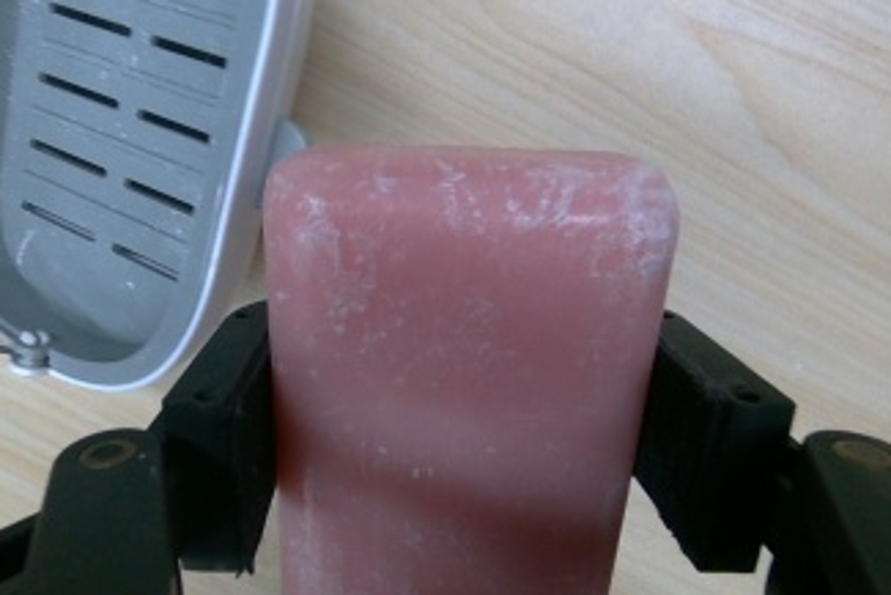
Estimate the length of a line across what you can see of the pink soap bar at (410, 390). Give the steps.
True size ~ 4.9 cm
Edge pixels: (275, 390), (642, 390)
Size in the image = 642 - 275 = 367 px
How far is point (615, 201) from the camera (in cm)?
6.9
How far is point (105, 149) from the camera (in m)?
0.14
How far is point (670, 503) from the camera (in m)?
0.08
